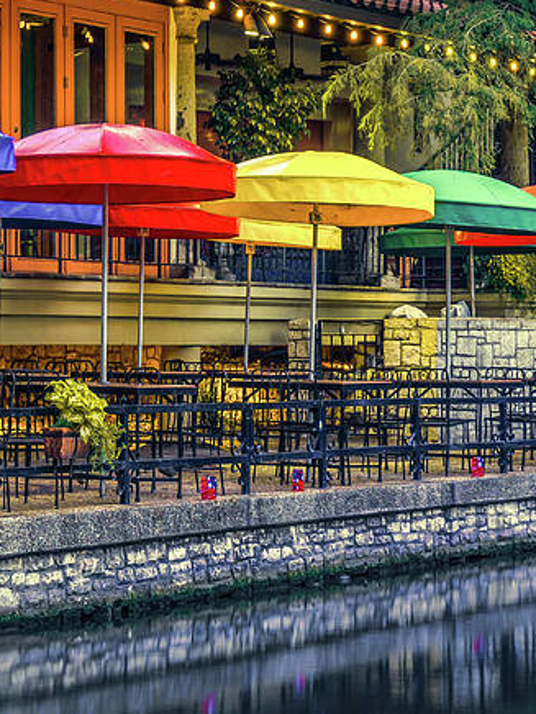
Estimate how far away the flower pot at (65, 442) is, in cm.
1103.9
